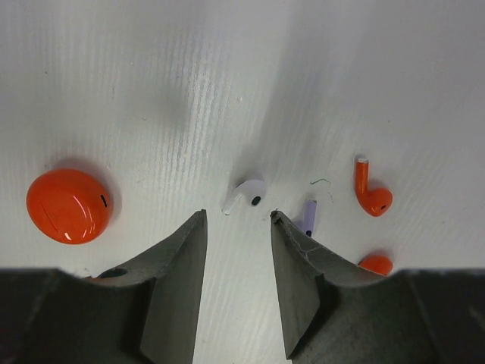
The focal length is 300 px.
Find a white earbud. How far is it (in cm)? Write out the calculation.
Pixel: (253, 189)
Edges: (224, 201), (266, 188)
Size in the image = √((266 − 224)² + (201 − 188)²) = 44 px
Actual size ≈ 2.6 cm
Distance from the camera = focal length × actual size ÷ size in the image = 300 × 2.6 ÷ 44 = 17.7 cm
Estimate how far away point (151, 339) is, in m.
0.06
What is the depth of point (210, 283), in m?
0.20
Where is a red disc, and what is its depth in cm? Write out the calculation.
Pixel: (70, 206)
Edges: (30, 186), (107, 224)
Size in the image = √((107 − 30)² + (224 − 186)²) = 86 px
Actual size ≈ 4.8 cm
Distance from the camera = focal length × actual size ÷ size in the image = 300 × 4.8 ÷ 86 = 16.7 cm
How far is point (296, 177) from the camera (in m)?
0.16
